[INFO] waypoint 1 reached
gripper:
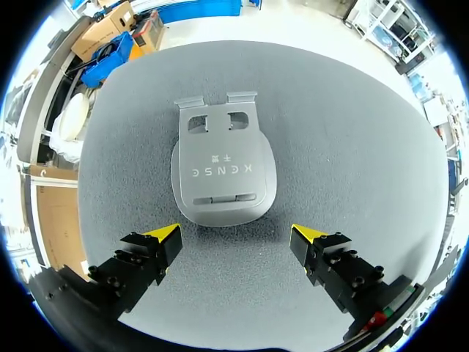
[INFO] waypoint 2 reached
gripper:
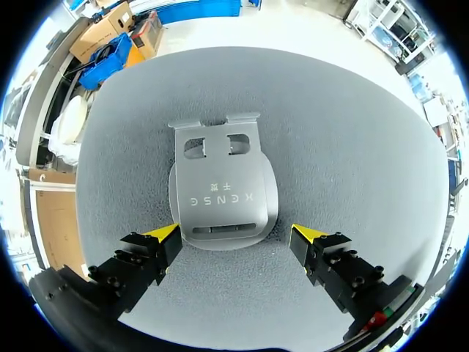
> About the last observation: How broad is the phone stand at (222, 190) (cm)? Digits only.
8.2
